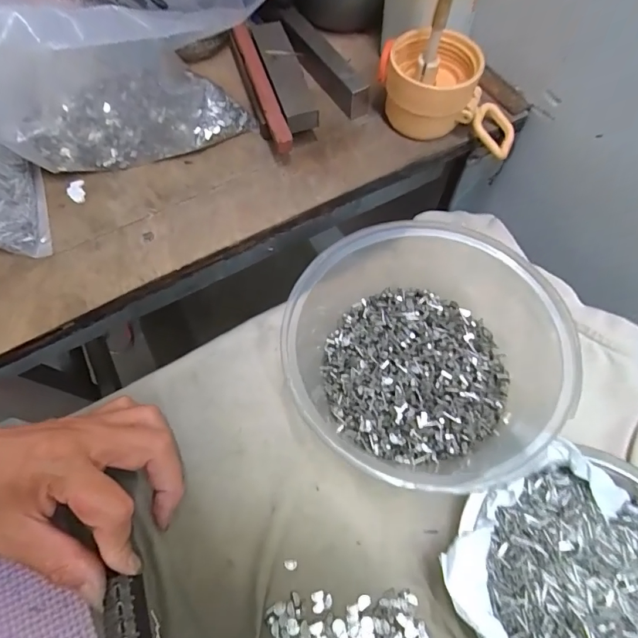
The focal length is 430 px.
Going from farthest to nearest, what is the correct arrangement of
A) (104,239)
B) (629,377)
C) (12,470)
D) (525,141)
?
(525,141) → (104,239) → (629,377) → (12,470)

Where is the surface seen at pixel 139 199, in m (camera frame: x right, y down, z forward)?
(-0.131, -0.087, 0.311)

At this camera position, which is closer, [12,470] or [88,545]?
[12,470]

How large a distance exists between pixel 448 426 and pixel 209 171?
9.55 inches

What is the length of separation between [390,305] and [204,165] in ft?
0.58

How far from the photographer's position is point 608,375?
27.3 centimetres

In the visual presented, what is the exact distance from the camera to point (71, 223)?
11.91 inches

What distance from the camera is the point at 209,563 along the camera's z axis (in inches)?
9.05

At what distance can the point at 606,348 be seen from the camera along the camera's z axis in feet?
0.91

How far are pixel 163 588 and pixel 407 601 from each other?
0.419ft

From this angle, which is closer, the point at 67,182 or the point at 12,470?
the point at 12,470

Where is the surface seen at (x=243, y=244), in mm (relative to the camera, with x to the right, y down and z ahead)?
(-53, -52, 298)

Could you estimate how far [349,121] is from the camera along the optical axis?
1.118 feet

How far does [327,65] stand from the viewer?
331 millimetres

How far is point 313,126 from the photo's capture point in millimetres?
317

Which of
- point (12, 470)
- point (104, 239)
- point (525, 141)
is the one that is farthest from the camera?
point (525, 141)

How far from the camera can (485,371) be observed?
245 millimetres

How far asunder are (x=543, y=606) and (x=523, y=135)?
0.33 metres

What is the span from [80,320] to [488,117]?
32.4 cm

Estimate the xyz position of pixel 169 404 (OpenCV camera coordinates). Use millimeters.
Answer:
(-94, 54, 269)

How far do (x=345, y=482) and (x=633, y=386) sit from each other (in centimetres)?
18.8

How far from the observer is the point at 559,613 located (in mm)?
216
